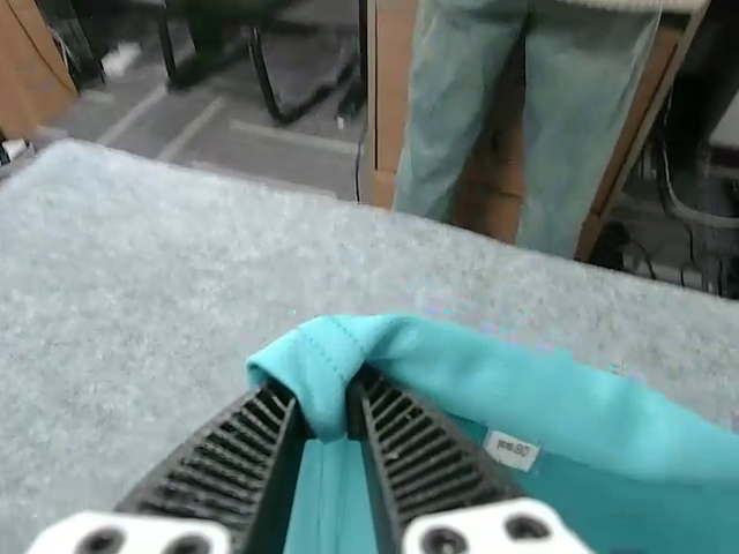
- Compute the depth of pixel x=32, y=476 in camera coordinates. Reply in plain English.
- In this image, the depth of pixel x=32, y=476 is roughly 27.8 cm.
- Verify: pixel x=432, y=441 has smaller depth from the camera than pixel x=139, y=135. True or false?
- True
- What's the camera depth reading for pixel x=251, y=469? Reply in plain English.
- Pixel x=251, y=469 lies at roughly 8.9 cm from the camera.
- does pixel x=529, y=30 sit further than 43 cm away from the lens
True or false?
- True
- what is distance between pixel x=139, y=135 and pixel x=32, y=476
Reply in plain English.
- The Euclidean distance from pixel x=139, y=135 to pixel x=32, y=476 measures 170.3 cm.
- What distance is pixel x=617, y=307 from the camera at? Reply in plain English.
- Pixel x=617, y=307 appears at a camera distance of 33.6 cm.
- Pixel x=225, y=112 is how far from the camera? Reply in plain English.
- Pixel x=225, y=112 appears at a camera distance of 184.7 cm.
